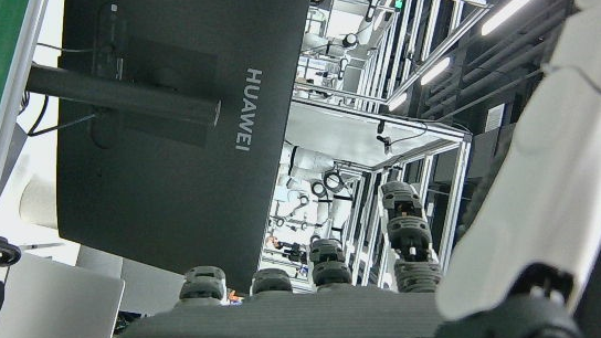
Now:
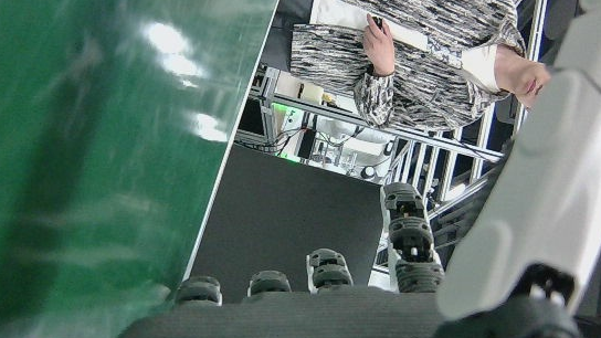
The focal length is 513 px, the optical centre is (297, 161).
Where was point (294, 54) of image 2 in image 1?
out of view
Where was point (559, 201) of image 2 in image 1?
moved
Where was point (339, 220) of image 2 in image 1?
out of view
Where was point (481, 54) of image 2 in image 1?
out of view
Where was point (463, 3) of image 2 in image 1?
out of view
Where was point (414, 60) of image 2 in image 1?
out of view
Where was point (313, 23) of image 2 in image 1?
out of view
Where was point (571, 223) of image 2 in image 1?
moved
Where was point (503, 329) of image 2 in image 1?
on the gripper
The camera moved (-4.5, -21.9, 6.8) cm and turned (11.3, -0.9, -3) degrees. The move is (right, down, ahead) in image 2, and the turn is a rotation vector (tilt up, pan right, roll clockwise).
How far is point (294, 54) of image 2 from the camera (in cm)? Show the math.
Same point in image 1: out of view, so can't triangulate
Depth: about 156.2 cm
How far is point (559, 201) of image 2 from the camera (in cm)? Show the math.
Same point in image 1: it moved, so can't triangulate
Depth: about 7.6 cm
